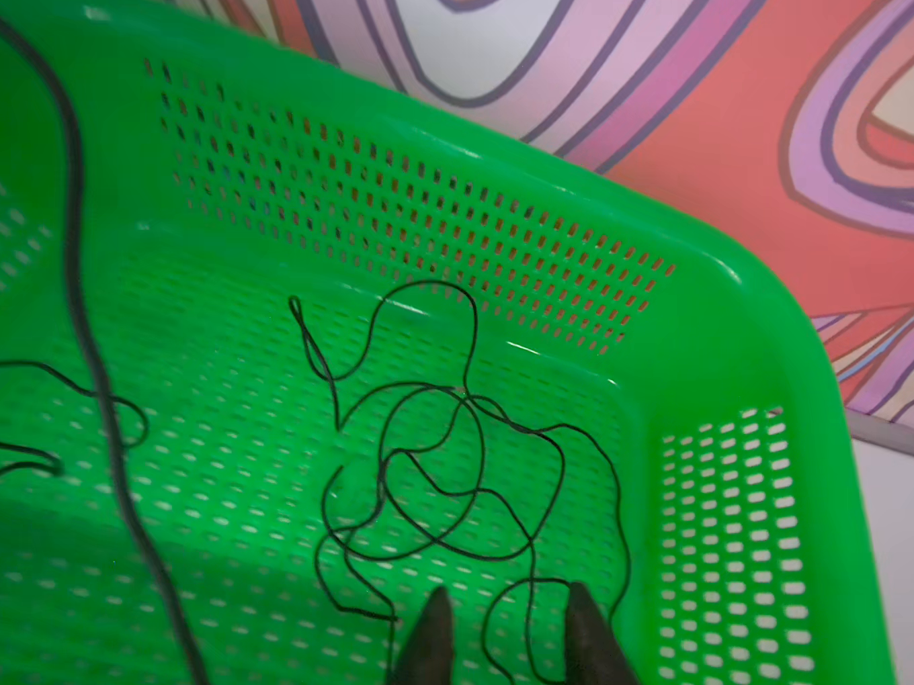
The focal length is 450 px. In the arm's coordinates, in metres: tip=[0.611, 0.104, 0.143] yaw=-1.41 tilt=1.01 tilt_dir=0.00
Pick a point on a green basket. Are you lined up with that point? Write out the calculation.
Green basket: pixel (278, 180)
Spot straight below the gripper: (426, 618)
Offset right in the image ≈ -0.089 m
Offset up in the image ≈ 0.168 m
Image right, in the arm's axes = (cos(yaw), sin(yaw)) = (cos(-1.41), sin(-1.41)) = (0.160, -0.987)
Image up, in the arm's axes = (-sin(yaw), cos(yaw)) = (0.987, 0.160)
Move = offset right × image right + offset up × image up = -0.089 × (0.160, -0.987) + 0.168 × (0.987, 0.160) = (0.152, 0.115) m
Goal = tip + move = (0.611, 0.104) + (0.152, 0.115) = (0.763, 0.219) m
Distance to move = √(0.152² + 0.115²) = 0.191 m
Lined up (within 0.02 m)? 0.191 ≥ 0.02, so no
